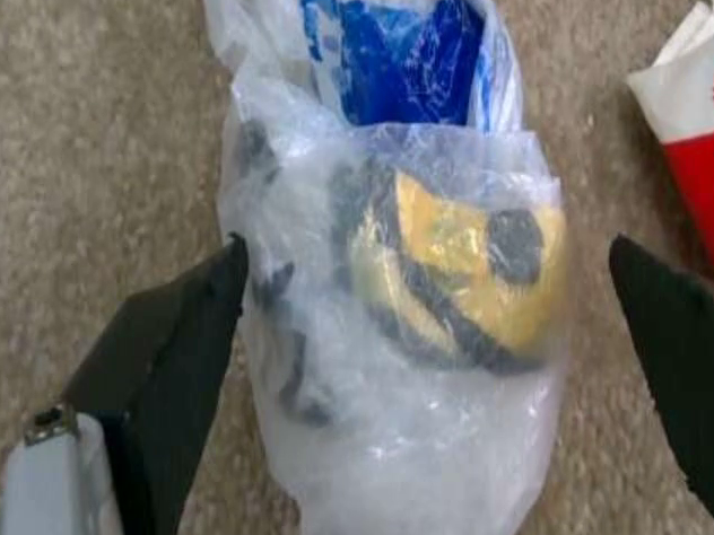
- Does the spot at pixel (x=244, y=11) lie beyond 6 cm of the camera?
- Yes.
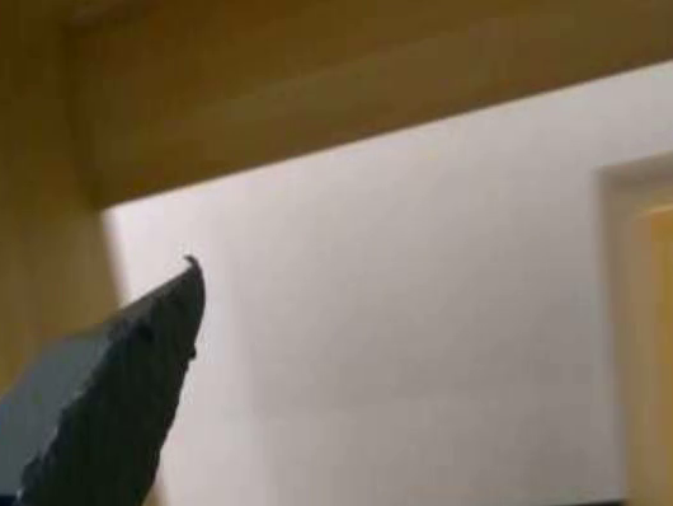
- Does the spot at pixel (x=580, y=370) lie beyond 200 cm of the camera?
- No.
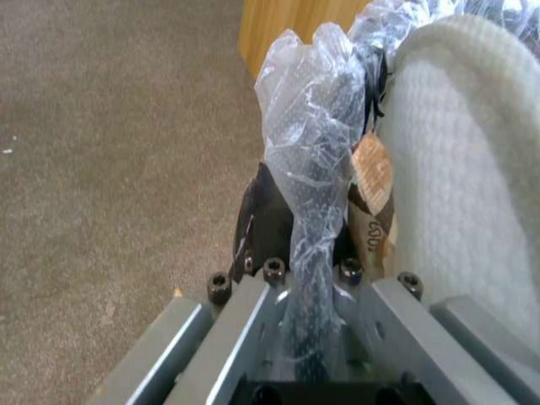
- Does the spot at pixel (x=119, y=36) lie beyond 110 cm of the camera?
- No.
